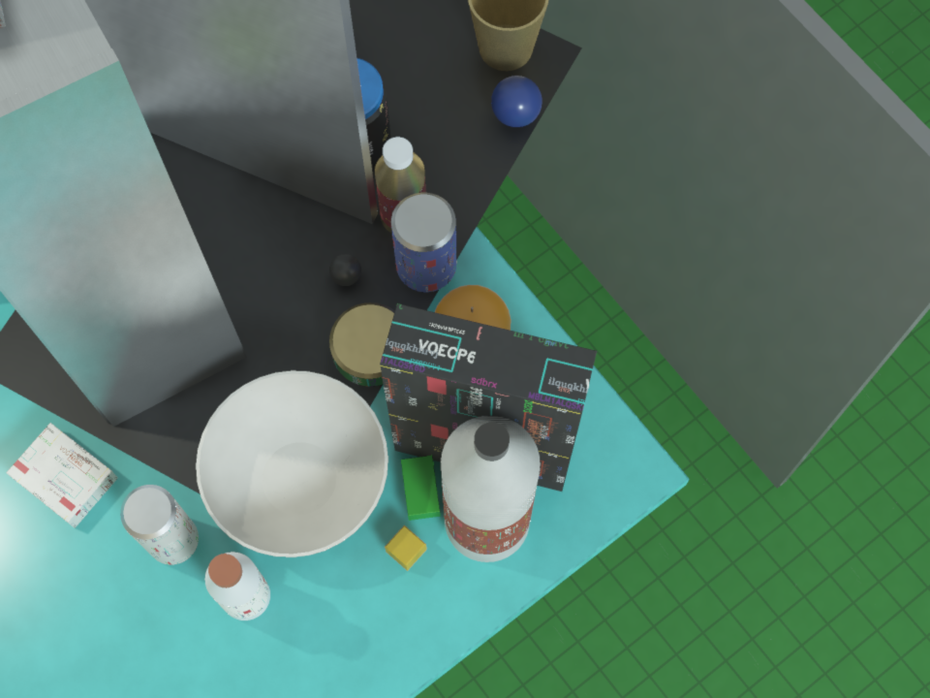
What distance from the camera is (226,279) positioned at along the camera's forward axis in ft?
5.38

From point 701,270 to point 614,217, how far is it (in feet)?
0.71

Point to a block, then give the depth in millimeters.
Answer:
(405, 548), 1513 millimeters

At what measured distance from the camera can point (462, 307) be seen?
1549mm

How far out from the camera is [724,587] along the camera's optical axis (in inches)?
93.86

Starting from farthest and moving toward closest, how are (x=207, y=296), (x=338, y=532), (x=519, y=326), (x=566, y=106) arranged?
1. (x=566, y=106)
2. (x=519, y=326)
3. (x=338, y=532)
4. (x=207, y=296)

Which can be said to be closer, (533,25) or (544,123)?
(533,25)

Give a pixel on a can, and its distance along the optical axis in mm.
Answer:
(361,342), 1578 mm

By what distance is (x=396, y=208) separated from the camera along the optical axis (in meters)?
1.53

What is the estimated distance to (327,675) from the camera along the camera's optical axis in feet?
4.93

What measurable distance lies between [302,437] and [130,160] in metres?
0.51

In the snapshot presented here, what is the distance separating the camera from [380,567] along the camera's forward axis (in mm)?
1537

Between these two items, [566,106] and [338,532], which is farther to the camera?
[566,106]

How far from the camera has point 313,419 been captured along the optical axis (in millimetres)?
1572

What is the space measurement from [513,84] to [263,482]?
1.682 feet

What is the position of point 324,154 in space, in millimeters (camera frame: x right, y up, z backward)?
(-144, 199, -1537)

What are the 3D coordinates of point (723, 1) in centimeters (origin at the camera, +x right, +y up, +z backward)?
(27.7, 37.2, -160.8)

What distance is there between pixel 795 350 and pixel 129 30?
3.296 ft

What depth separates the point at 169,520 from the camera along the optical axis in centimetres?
141.7
